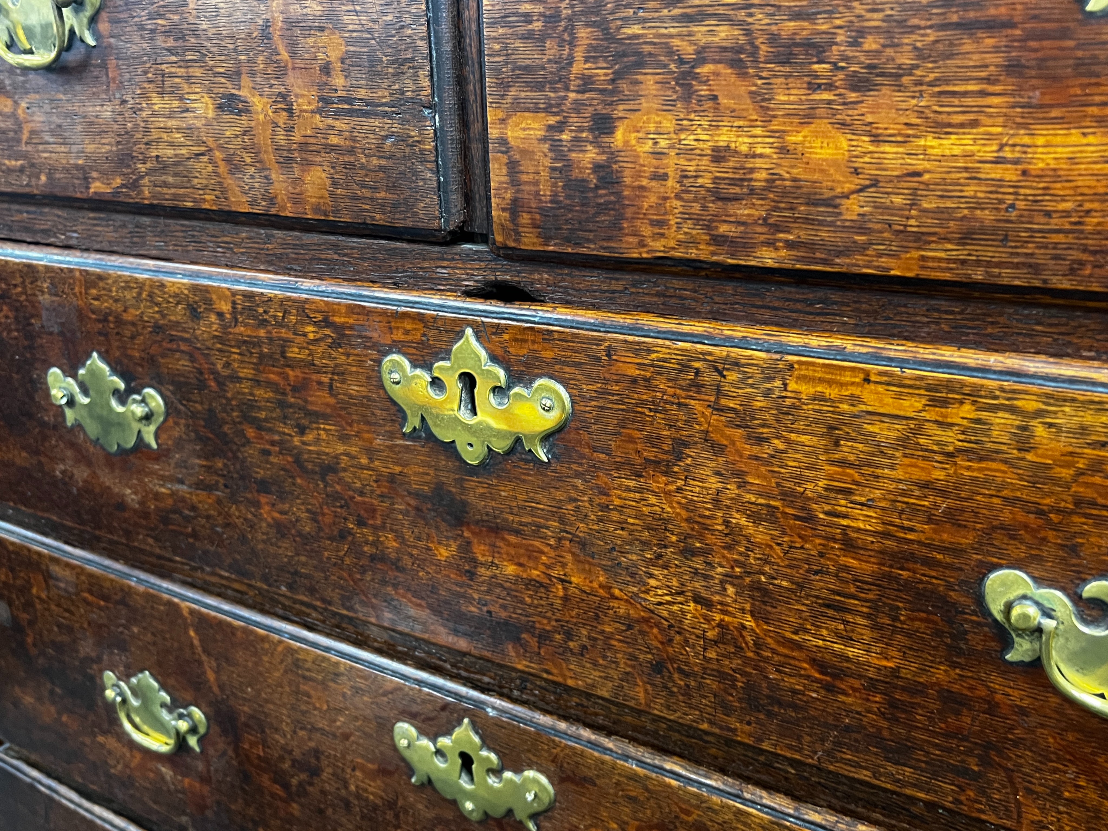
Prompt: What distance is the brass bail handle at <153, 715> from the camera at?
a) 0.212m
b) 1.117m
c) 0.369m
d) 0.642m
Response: d

